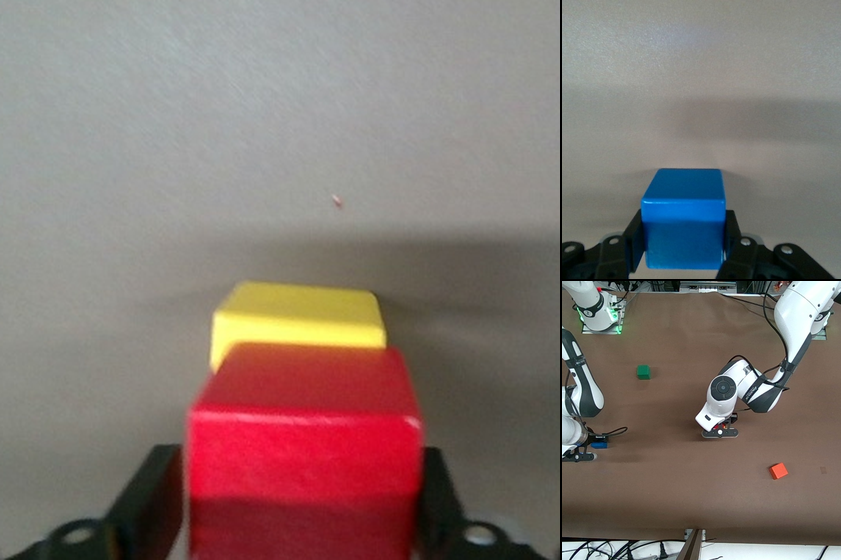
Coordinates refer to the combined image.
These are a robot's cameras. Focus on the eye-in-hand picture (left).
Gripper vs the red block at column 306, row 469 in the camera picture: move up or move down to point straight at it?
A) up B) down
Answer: A) up
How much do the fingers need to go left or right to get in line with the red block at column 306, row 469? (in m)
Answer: 0.005 metres right.
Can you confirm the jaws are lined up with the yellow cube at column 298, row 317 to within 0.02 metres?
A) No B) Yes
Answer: A) No
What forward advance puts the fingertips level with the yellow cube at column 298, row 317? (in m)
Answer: 0.014 metres.
